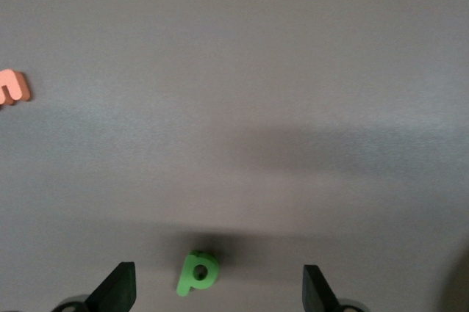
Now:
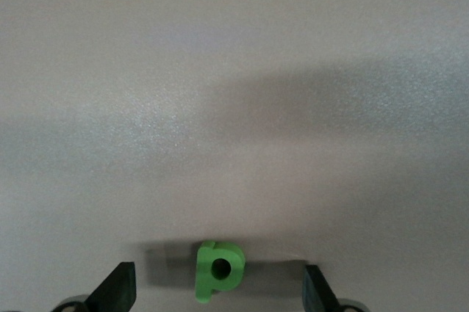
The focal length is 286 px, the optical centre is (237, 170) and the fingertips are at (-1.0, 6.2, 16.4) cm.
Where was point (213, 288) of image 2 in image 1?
[191, 286]
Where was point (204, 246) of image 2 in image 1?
[190, 254]
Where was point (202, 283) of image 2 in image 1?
[184, 281]
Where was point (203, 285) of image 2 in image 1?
[184, 282]
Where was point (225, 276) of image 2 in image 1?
[202, 278]
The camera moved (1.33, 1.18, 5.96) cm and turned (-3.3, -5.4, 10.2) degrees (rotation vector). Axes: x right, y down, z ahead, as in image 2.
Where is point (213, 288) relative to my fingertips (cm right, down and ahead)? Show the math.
In image 1: (191, 286)
Lens distortion: small
With the camera's turn undone = (191, 286) rotated by (3.3, 5.4, -10.2) degrees = (238, 270)
Shift in x = 238 - 213 = 25 px
Pixels from centre = 238 - 237 = 1 px
Depth = (focal length · move right - pixels from centre · move ahead) / shift = (286 · 1.33 - 1 · 5.96) / 25 = (380.38 - 5.96) / 25 = 374.42 / 25 = 15.0 cm
Right of the camera = (x - centre x) · depth / focal length = (213 - 237) · 15.0 / 286 = -1.3 cm
Down from the camera = (y - centre y) · depth / focal length = (288 - 170) · 15.0 / 286 = 6.2 cm
Offset = (right, down, depth) - fingertips = (-1.3, 6.2, 15.0) - (-1.0, 6.2, 16.4) = (-0.3, 0.0, -1.4) cm
Between the fingers? yes
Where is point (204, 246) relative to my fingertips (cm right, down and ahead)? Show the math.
In image 1: (190, 254)
Lens distortion: small
With the camera's turn undone = (190, 254) rotated by (3.3, 5.4, -10.2) degrees = (231, 240)
Shift in x = 231 - 204 = 27 px
Pixels from centre = 231 - 237 = -6 px
Depth = (focal length · move right - pixels from centre · move ahead) / shift = (286 · 1.33 - (-6) · 5.96) / 27 = (380.38 - (-35.76)) / 27 = 416.14 / 27 = 15.4 cm
Right of the camera = (x - centre x) · depth / focal length = (204 - 237) · 15.4 / 286 = -1.8 cm
Down from the camera = (y - centre y) · depth / focal length = (246 - 170) · 15.4 / 286 = 4.1 cm
Offset = (right, down, depth) - fingertips = (-1.8, 4.1, 15.4) - (-1.0, 6.2, 16.4) = (-0.8, -2.1, -1.0) cm
Between the fingers? no
